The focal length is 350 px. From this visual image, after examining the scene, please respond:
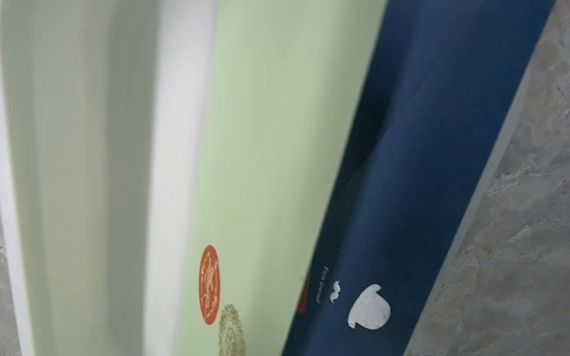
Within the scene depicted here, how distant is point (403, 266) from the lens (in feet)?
0.445

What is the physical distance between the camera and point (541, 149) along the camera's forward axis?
0.221 metres

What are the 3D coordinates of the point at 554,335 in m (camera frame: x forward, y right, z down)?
(0.293, 0.207, 0.117)

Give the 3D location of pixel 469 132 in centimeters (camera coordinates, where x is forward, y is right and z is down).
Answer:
(12.0, 5.6, -1.2)

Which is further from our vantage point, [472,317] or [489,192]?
[472,317]

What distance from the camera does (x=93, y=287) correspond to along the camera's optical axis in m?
0.176

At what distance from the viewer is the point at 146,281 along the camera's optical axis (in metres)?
0.196

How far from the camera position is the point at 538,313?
0.913ft

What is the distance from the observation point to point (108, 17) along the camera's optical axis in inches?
5.71

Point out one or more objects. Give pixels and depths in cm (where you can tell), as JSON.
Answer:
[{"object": "pale green envelope", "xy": [283, 127]}, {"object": "dark blue envelope", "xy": [427, 181], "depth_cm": 12.6}]

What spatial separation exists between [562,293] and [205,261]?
0.878ft

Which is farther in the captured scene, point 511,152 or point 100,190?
point 511,152

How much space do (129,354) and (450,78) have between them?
0.712 ft

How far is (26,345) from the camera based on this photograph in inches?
4.54

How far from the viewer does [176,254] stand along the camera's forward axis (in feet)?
0.631

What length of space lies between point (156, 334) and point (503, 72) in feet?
0.701

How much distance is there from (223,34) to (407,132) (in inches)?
3.12

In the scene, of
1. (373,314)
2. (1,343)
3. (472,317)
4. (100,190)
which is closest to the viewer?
(373,314)
